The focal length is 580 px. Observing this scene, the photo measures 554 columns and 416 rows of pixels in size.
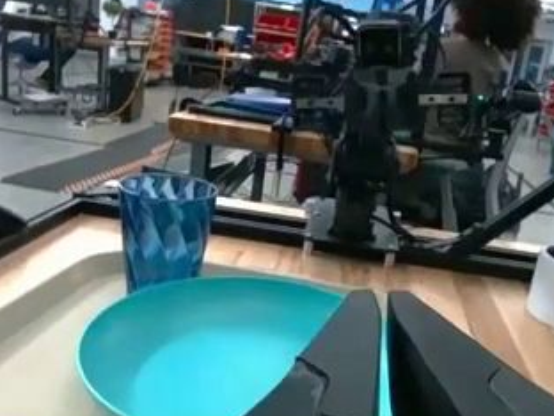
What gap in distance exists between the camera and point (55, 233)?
0.726 m

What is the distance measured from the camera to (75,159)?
4493mm

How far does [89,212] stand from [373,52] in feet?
1.414

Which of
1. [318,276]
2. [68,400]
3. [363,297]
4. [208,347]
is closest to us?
[363,297]

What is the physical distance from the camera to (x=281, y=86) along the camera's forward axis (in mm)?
2029

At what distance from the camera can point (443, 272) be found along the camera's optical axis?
2.405 feet

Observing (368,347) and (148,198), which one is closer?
(368,347)

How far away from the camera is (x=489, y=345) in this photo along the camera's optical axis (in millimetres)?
547

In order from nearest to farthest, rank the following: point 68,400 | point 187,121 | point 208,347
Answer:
point 68,400 → point 208,347 → point 187,121

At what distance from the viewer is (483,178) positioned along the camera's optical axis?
1725mm

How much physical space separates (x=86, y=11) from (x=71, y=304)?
227.13 inches

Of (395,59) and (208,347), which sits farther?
(395,59)

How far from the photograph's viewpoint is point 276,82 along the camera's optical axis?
2032mm

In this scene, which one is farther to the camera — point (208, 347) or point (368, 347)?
point (208, 347)

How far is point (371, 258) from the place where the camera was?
748 millimetres

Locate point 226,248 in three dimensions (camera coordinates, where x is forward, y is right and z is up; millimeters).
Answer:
(746, -62, -51)

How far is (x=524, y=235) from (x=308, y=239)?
323mm

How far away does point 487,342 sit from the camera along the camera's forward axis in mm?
555

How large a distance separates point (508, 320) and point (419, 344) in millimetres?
588

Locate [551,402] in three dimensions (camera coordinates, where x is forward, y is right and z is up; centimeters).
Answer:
(6.1, 3.1, -2.2)

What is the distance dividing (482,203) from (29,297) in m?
1.463

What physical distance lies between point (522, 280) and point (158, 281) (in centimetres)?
47.4

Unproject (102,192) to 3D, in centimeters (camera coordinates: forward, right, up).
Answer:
(84.5, -24.4, 2.1)
